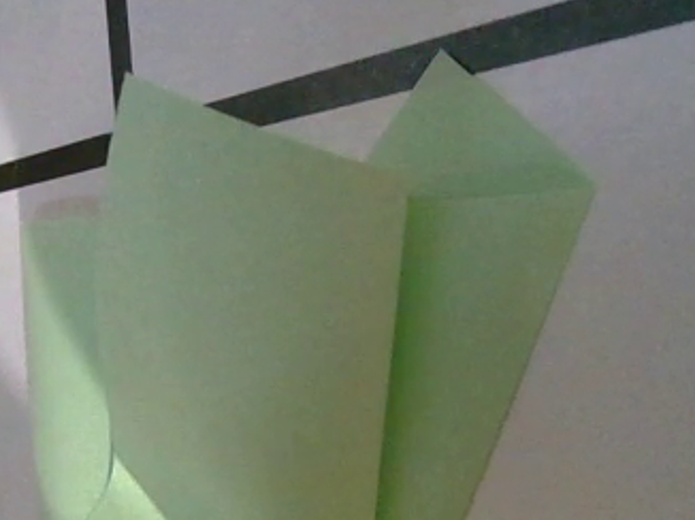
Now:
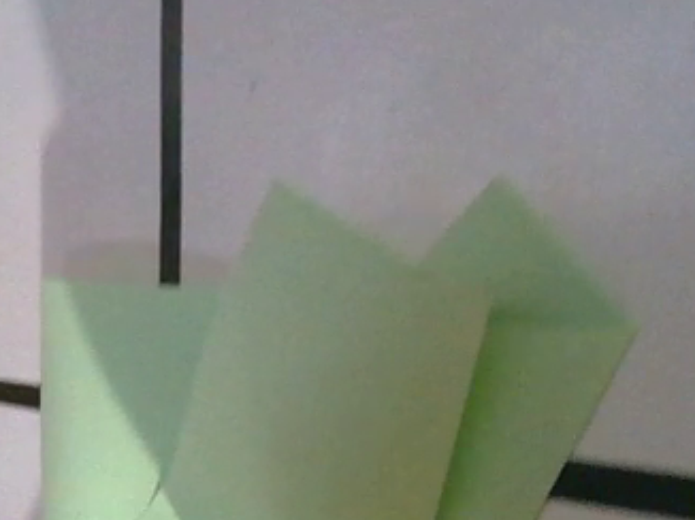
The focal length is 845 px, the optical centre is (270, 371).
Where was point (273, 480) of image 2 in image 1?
[233, 157]
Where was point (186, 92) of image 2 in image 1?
out of view
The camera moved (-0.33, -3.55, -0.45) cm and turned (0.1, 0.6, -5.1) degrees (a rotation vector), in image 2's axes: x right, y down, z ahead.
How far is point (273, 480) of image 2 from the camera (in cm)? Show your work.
Match in image 1: (233, 157)
Lens distortion: small
Corrected for the turn = (233, 157) rotated by (-0.1, -0.6, 5.1) degrees = (243, 156)
Disparity in y = 156 - 480 = -324 px
Pixels from centre = 156 - 371 = -215 px
Depth = (focal length * move down - pixels from centre * move ahead) / disparity = (845 * (-3.55) - (-215) * (-0.45)) / (-324) = (-2999.75 - 96.75) / (-324) = -3096.5 / (-324) = 9.6 cm
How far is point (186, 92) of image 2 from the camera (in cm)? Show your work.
Match in image 1: out of view, so can't triangulate
Depth by eye ≈ 10.3 cm
